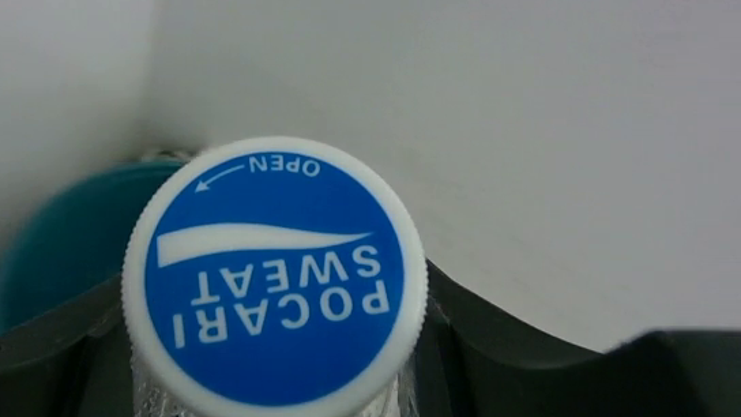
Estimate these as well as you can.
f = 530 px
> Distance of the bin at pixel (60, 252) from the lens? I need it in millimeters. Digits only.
420
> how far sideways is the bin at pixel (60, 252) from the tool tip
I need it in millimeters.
left 191
